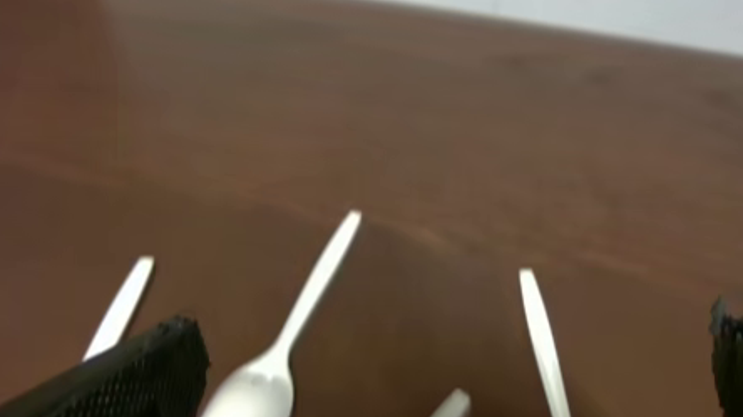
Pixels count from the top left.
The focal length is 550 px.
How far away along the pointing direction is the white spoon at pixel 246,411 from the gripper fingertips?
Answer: Still 9 cm.
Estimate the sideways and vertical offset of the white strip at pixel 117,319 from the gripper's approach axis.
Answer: In the gripper's frame, pointing the fingers straight at the white strip at pixel 117,319 calls for a shift of 17 cm left and 12 cm down.
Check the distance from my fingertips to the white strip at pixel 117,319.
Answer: Approximately 25 cm.
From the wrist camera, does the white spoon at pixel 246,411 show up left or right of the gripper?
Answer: Confirmed: left.
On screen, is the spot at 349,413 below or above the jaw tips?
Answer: The spot at 349,413 appears below the jaw tips in the photo.
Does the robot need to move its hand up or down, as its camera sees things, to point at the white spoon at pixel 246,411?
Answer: Shift down, then it points at the white spoon at pixel 246,411.
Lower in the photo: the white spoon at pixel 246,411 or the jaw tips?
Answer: The white spoon at pixel 246,411 is lower in the photo.
